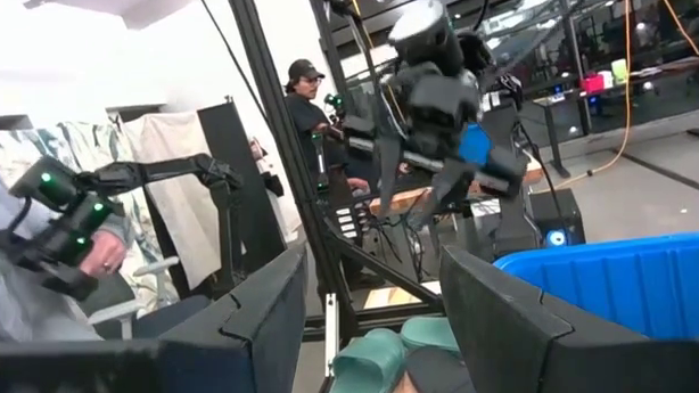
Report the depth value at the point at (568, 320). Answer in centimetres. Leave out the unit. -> 6.5
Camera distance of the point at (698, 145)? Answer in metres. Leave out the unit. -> 3.614
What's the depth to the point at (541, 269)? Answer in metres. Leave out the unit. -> 0.449
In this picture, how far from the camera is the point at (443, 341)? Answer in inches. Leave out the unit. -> 25.0
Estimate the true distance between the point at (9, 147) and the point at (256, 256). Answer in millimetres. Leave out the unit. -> 2056
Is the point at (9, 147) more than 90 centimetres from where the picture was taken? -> Yes
